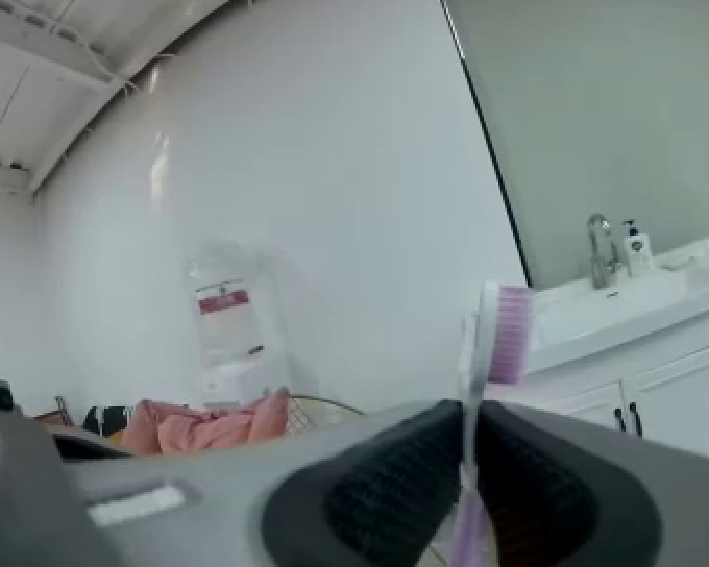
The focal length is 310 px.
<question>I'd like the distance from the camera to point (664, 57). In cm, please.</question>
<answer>73.5</answer>
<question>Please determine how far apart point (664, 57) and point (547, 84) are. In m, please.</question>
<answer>0.642</answer>
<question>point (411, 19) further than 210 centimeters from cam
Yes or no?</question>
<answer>No</answer>
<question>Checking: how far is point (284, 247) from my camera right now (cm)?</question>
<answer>139.7</answer>
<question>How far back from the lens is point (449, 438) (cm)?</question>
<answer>10.1</answer>
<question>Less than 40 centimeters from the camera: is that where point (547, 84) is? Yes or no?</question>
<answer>No</answer>
